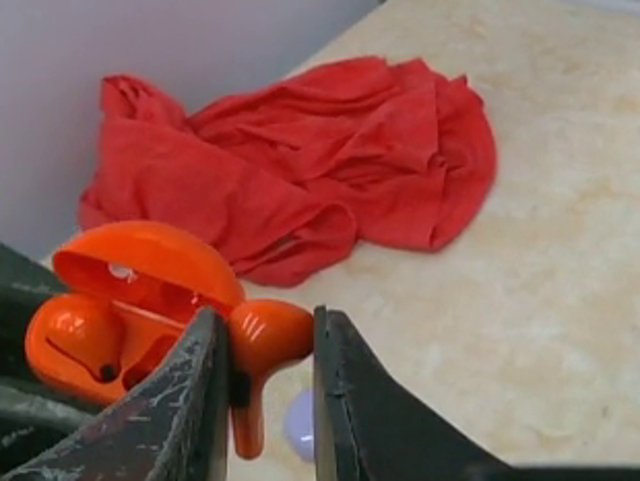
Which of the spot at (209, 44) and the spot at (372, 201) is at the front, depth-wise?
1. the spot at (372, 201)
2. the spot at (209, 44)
1. the spot at (372, 201)

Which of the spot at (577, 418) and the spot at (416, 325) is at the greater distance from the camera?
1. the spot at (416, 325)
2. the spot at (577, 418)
1. the spot at (416, 325)

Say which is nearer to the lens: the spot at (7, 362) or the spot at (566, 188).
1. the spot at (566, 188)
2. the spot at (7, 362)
2. the spot at (7, 362)

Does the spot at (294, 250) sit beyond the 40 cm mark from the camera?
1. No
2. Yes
2. Yes

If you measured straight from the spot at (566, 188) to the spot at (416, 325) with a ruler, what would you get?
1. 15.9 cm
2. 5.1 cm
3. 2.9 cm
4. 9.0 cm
1. 15.9 cm

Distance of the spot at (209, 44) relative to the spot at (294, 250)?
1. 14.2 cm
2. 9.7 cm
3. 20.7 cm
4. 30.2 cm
4. 30.2 cm

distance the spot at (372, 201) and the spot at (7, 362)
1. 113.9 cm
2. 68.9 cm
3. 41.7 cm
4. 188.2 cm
3. 41.7 cm

